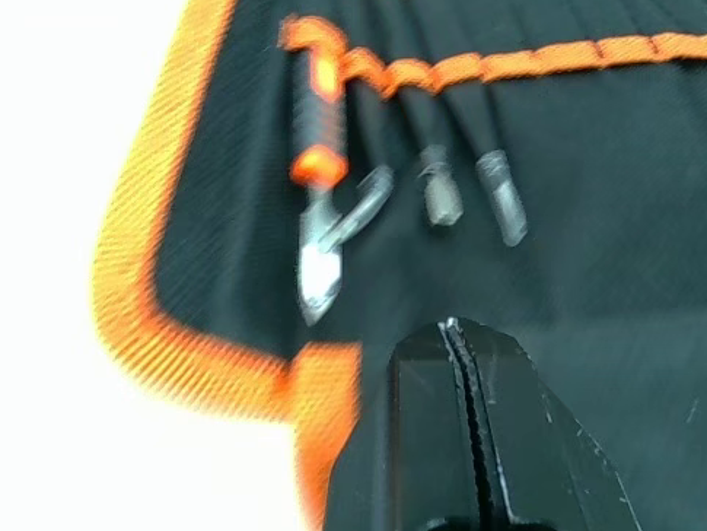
Point (370, 60) or point (212, 213), farther from camera?
point (370, 60)

how far between point (212, 213) and point (649, 210)
9.8 cm

For point (225, 276) and point (684, 366), how much farther from the camera is the first?
2.2 cm

distance point (318, 377) and point (370, 60)
10.2 cm

